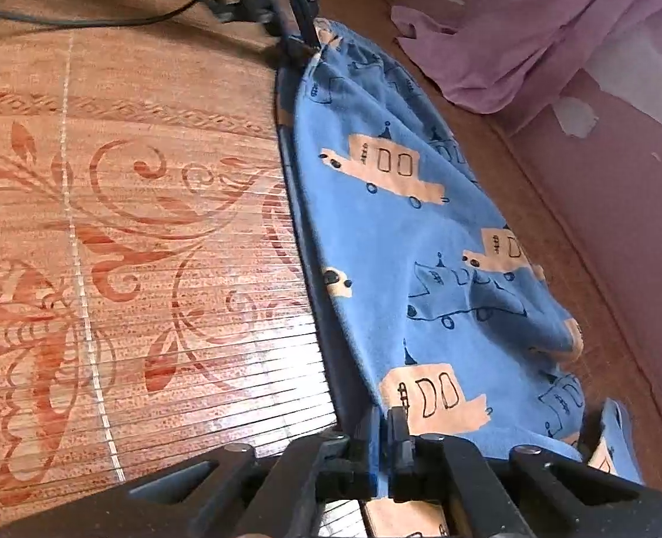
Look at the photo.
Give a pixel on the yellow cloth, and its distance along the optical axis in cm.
not in the image
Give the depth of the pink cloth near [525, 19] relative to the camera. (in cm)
51.8 centimetres
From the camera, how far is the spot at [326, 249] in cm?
20.3 centimetres
